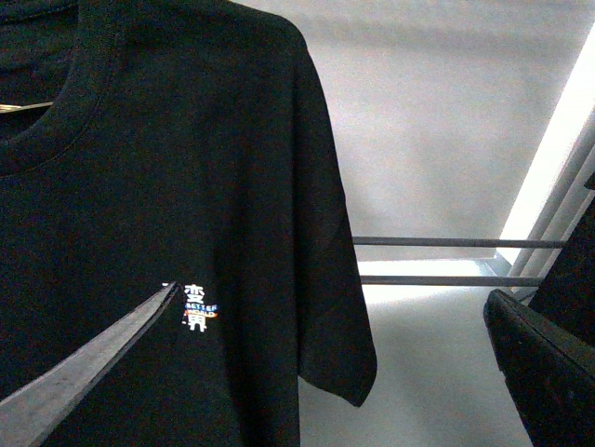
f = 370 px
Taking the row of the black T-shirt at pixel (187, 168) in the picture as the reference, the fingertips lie below it.
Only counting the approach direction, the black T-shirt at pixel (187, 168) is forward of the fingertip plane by 0.160 m.
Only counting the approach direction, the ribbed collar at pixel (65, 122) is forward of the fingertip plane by 0.147 m.
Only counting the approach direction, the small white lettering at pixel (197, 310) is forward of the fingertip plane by 0.141 m.
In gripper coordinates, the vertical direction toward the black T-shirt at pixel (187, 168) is down.
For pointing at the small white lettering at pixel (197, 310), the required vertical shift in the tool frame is down.
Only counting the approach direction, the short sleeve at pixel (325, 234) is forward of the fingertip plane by 0.185 m.
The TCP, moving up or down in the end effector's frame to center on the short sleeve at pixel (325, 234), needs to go 0.091 m down.
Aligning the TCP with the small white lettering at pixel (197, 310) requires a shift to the left.
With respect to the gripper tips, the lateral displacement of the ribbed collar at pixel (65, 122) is 0.151 m to the left.
